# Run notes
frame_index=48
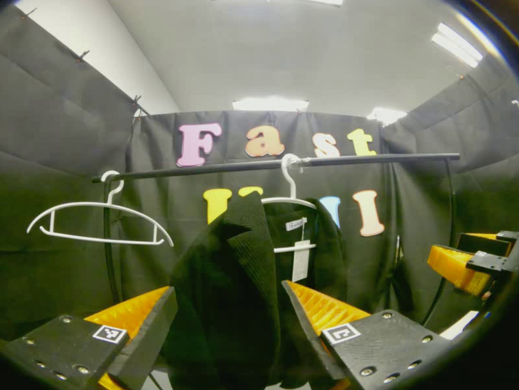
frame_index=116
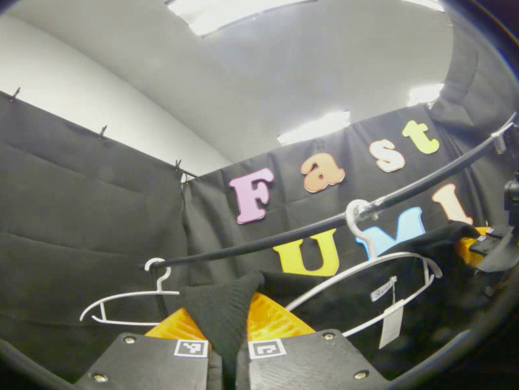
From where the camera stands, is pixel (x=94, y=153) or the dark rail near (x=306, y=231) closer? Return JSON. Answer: {"answer": "dark rail near (x=306, y=231)"}
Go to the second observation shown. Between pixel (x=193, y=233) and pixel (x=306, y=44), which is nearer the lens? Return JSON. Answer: {"answer": "pixel (x=193, y=233)"}
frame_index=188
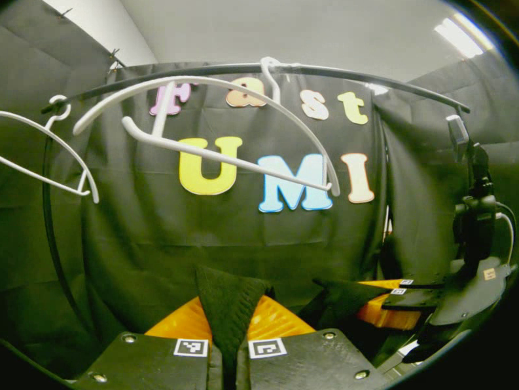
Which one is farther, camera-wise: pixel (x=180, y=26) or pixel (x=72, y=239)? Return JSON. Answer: {"answer": "pixel (x=180, y=26)"}
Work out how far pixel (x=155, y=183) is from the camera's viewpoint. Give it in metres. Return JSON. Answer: {"answer_m": 0.84}
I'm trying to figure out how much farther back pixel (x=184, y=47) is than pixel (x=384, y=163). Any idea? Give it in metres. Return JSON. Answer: {"answer_m": 0.99}
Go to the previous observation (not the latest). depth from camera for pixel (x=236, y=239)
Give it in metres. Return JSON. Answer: {"answer_m": 1.18}
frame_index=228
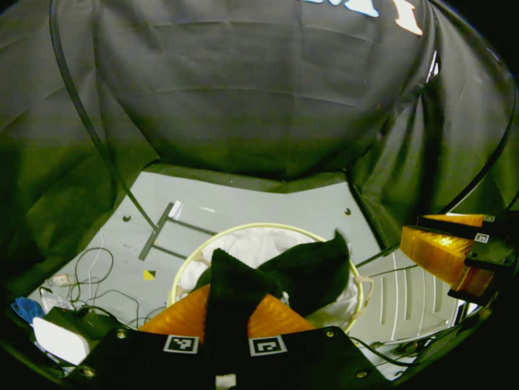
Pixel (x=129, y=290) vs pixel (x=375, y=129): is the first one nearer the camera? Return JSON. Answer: {"answer": true}
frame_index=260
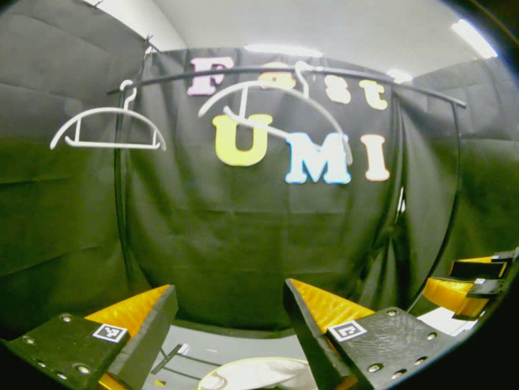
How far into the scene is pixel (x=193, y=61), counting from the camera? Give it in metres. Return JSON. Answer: {"answer_m": 0.91}
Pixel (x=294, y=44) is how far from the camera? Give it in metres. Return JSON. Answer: {"answer_m": 0.98}
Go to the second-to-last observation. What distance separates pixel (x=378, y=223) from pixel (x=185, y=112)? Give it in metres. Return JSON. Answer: {"answer_m": 1.34}
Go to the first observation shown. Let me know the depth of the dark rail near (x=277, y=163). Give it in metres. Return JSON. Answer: {"answer_m": 0.43}
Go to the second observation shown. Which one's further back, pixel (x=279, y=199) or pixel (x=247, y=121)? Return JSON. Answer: {"answer": "pixel (x=247, y=121)"}
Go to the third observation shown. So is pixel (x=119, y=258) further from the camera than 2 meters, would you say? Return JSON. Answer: {"answer": false}
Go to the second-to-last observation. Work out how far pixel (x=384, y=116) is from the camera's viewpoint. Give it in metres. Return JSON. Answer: {"answer_m": 0.96}
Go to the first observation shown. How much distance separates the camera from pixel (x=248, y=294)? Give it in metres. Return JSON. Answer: {"answer_m": 0.25}
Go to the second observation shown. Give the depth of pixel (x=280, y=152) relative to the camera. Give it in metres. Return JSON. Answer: {"answer_m": 1.35}
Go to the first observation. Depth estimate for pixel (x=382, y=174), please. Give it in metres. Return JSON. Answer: {"answer_m": 1.22}
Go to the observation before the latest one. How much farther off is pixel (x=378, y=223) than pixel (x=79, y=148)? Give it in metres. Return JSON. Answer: {"answer_m": 0.54}
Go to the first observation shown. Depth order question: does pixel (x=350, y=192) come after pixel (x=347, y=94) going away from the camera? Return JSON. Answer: {"answer": false}
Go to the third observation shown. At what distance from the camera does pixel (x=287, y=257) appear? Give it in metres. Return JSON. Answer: {"answer_m": 0.97}
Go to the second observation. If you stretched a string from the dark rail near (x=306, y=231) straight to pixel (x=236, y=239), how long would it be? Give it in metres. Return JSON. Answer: {"answer_m": 0.92}
